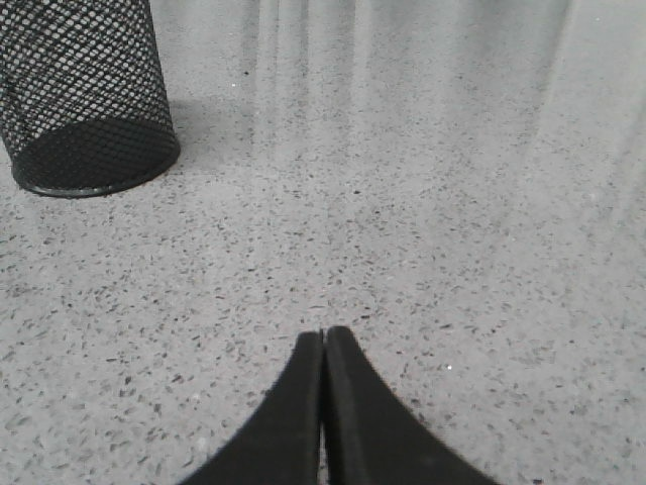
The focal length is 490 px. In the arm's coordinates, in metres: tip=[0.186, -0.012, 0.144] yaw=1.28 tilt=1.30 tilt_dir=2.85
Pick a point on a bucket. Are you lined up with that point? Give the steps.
Bucket: pixel (86, 96)
Spot straight below the gripper: (332, 449)
Offset right in the picture ≈ -0.106 m
Offset up in the picture ≈ 0.145 m
Picture right, in the arm's axes = (cos(yaw), sin(yaw)) = (cos(1.28), sin(1.28)) = (0.287, 0.958)
Picture up, in the arm's axes = (-sin(yaw), cos(yaw)) = (-0.958, 0.287)
Move = offset right × picture right + offset up × picture up = -0.106 × (0.287, 0.958) + 0.145 × (-0.958, 0.287) = (-0.169, -0.060) m
Goal = tip + move = (0.186, -0.012) + (-0.169, -0.060) = (0.017, -0.072) m
Distance to move = √((-0.169)² + (-0.060)²) = 0.179 m
Lined up (within 0.02 m)? 0.179 ≥ 0.02, so no
